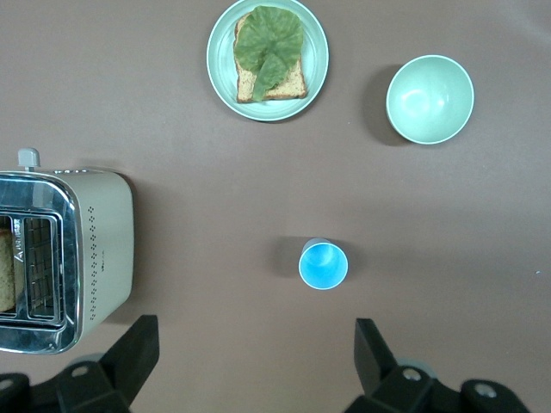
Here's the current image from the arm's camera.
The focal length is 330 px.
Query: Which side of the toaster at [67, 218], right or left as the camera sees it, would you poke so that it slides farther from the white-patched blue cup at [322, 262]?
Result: right
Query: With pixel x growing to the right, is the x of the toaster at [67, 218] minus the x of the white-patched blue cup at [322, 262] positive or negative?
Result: negative
